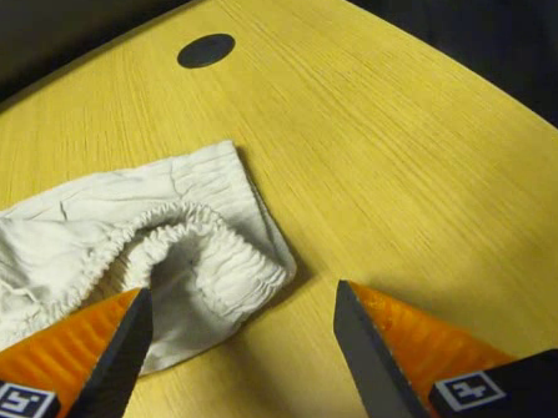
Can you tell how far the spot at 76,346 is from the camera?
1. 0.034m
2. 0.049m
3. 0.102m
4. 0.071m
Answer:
3
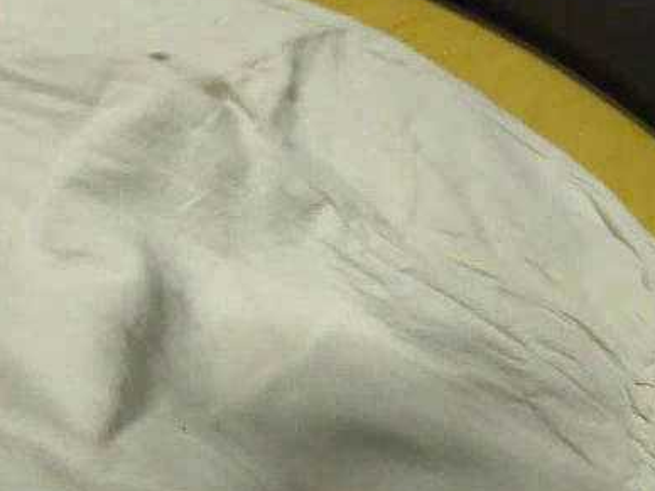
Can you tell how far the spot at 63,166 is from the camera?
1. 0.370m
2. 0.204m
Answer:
2
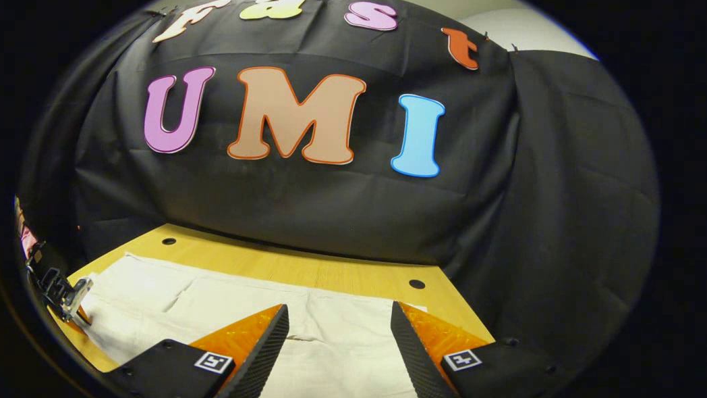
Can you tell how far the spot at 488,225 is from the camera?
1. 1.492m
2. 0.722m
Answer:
2
